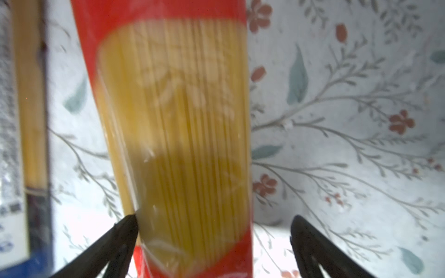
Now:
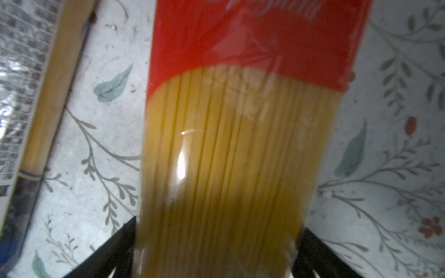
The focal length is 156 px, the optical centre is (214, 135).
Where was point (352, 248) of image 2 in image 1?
[332, 168]
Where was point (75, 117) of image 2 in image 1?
[57, 134]
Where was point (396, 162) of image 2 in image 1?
[341, 72]
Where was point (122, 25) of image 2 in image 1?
[68, 46]
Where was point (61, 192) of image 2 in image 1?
[67, 201]
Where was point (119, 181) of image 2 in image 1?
[108, 175]
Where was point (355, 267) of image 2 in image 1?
[342, 186]
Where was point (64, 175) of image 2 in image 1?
[65, 186]
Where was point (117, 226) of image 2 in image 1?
[120, 215]
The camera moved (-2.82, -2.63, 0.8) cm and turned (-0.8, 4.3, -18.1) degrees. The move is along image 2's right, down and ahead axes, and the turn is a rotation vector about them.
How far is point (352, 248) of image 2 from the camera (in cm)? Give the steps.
Same point in image 1: (332, 168)
Lens distortion: small, but non-square pixels can throw off triangulation
Depth ≈ 9.7 cm
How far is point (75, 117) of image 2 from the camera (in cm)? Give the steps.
Same point in image 1: (57, 134)
Lens distortion: small
Corrected for the turn = (57, 134) rotated by (0.8, -4.3, 18.1) degrees = (41, 77)
Parallax in y = 77 - 117 = -40 px
Pixels from centre = 77 - 135 = -58 px
Depth = (focal length · move down - pixels from centre · move ahead) / parallax = (156 · (-2.63) - (-58) · 0.8) / (-40) = (-410.28 - (-46.4)) / (-40) = -363.88 / (-40) = 9.1 cm
